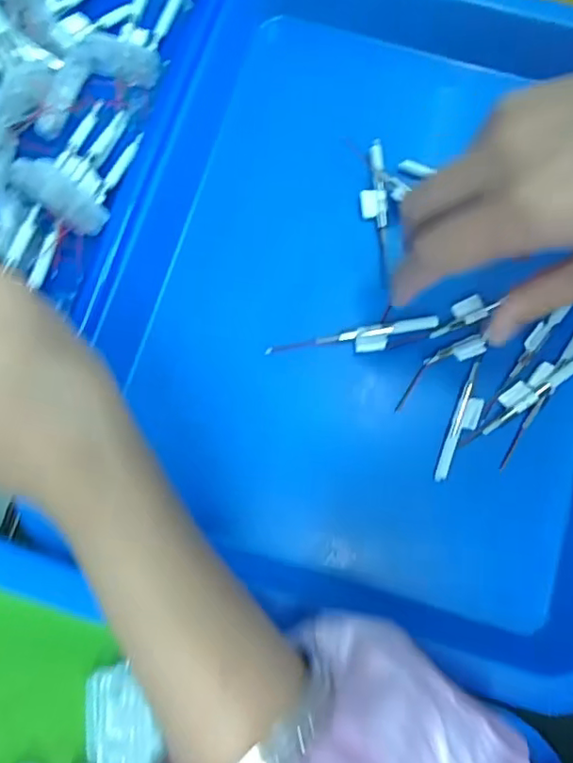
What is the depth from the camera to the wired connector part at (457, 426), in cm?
27.3
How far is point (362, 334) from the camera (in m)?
0.279
